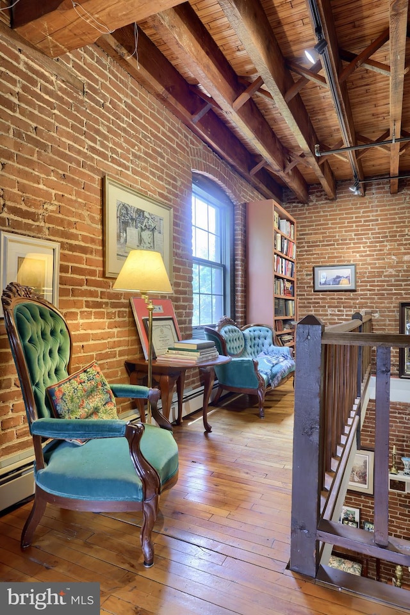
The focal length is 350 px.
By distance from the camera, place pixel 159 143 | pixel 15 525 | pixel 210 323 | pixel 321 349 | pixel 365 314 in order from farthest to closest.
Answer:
pixel 365 314 → pixel 210 323 → pixel 159 143 → pixel 15 525 → pixel 321 349

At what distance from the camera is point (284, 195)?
6805 mm

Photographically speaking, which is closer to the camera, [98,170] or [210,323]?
[98,170]

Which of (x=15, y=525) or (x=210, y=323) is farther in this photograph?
(x=210, y=323)

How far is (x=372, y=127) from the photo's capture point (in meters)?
4.61

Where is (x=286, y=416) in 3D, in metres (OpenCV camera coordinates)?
(0.84, 1.14, 3.67)

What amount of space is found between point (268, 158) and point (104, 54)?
7.88 ft

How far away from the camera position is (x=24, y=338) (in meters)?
1.69

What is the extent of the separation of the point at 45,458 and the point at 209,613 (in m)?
0.96

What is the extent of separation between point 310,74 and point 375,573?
21.3 ft

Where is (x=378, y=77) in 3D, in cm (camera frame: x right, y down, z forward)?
(175, -232, 355)

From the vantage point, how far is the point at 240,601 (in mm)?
1339

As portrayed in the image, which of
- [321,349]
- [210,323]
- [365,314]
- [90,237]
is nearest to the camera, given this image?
[321,349]

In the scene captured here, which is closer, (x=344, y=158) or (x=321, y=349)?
(x=321, y=349)

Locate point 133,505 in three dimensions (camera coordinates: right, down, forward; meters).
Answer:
(-0.31, 0.85, 1.52)

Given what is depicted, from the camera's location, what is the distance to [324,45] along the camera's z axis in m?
2.42

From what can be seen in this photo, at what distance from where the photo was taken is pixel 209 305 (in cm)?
470

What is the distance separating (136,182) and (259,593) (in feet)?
9.26

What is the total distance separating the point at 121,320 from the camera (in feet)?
9.29

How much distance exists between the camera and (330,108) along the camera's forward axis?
407cm

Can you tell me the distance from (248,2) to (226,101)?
865mm

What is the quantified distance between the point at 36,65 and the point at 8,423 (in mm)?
2088

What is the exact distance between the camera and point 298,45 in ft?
9.86
